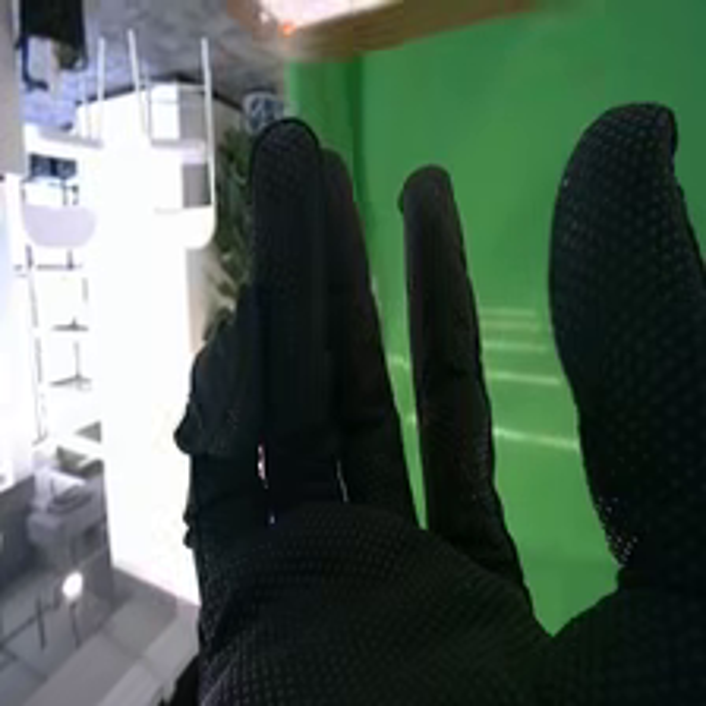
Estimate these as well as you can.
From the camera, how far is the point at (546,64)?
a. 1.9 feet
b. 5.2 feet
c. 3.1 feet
c
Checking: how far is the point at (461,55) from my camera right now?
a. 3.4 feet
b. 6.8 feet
a
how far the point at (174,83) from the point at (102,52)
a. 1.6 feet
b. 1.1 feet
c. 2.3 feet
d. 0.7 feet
a
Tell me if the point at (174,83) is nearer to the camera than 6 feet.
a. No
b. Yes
a
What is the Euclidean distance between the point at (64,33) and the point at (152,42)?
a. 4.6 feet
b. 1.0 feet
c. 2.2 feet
c
